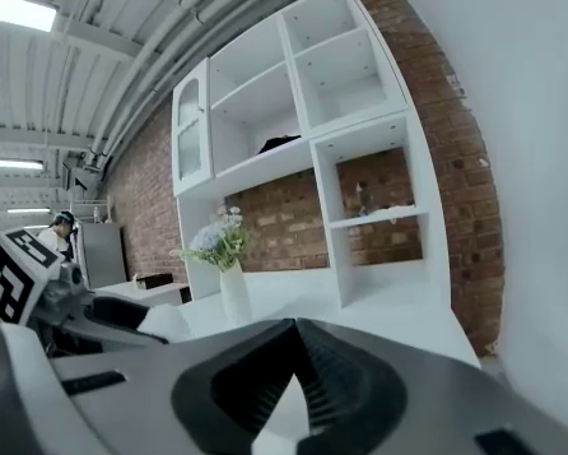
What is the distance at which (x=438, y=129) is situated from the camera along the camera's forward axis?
0.551 meters

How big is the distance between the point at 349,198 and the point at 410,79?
574 mm

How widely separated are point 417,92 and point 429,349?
86.6 cm

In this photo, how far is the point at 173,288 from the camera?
1.285m

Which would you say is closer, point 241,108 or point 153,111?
point 241,108

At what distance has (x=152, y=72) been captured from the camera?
118.2 cm

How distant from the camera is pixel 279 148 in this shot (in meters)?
0.560

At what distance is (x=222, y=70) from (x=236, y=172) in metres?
0.624

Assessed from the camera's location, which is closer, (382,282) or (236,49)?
(382,282)

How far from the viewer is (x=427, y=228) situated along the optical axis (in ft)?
1.394

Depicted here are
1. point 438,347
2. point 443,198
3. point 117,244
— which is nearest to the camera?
point 438,347

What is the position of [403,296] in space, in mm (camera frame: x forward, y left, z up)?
(480, -339, -200)

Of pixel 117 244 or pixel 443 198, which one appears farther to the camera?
pixel 117 244

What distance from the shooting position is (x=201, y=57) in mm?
1242

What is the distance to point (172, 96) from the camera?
4.827 ft

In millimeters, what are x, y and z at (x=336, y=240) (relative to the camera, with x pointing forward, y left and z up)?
(535, -151, -37)

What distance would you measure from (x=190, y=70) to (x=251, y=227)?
5.225ft

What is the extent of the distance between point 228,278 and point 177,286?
1.142 metres

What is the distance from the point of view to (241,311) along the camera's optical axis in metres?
0.483

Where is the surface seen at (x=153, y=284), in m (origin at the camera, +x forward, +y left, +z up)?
(1.352, 1.043, -0.459)

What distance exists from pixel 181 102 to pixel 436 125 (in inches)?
46.13

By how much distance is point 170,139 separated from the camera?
1.457 meters

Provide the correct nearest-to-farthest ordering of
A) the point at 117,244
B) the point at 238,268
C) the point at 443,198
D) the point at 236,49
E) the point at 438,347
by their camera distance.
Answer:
the point at 438,347 → the point at 238,268 → the point at 443,198 → the point at 236,49 → the point at 117,244
